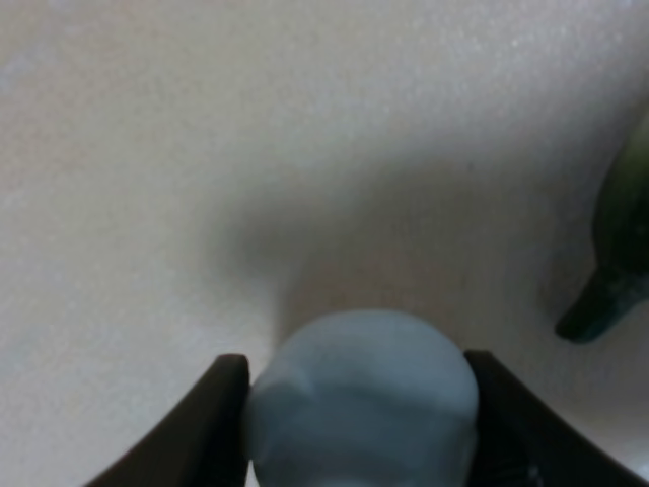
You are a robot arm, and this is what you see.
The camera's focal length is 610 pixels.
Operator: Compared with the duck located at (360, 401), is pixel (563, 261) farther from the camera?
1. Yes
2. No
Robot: 1.
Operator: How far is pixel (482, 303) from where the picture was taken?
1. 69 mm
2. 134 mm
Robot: 2.
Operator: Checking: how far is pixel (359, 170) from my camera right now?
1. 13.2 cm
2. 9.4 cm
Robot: 1.
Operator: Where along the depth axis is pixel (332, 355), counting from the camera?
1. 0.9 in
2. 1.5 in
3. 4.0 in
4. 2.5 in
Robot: 3.
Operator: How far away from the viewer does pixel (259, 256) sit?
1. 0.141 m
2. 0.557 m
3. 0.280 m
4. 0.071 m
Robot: 1.
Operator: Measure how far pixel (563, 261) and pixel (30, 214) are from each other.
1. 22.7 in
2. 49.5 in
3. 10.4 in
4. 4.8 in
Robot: 4.
